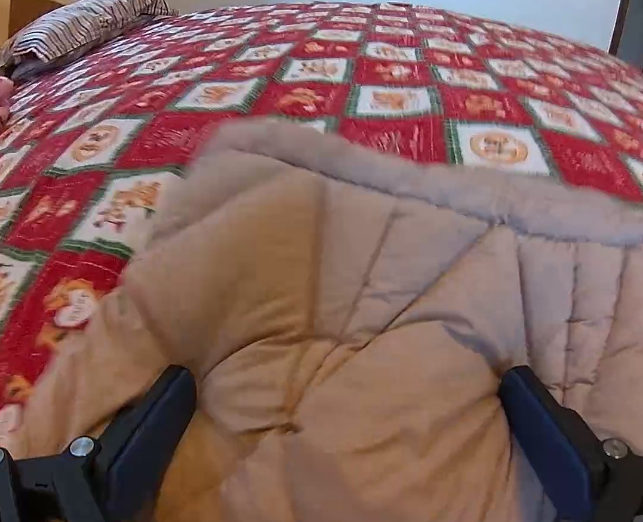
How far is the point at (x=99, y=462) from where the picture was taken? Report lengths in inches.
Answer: 2.3 in
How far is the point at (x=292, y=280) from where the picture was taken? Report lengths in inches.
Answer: 4.4 in
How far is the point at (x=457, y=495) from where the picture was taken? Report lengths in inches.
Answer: 2.9 in
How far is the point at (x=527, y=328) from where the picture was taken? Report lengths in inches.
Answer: 4.1 in
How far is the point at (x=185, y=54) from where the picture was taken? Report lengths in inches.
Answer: 20.9 in
